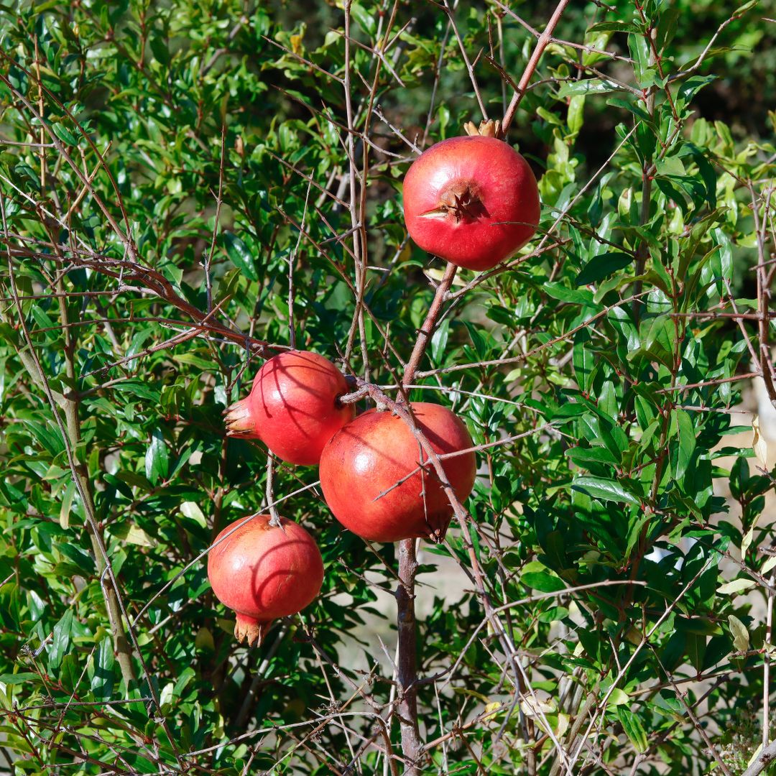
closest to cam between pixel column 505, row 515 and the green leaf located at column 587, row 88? green leaf located at column 587, row 88
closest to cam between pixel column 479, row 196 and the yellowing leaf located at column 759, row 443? pixel column 479, row 196
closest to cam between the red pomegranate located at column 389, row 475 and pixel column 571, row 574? red pomegranate located at column 389, row 475
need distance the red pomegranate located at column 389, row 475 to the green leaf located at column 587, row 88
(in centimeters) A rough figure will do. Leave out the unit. 32
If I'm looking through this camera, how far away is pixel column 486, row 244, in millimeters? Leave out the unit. 752
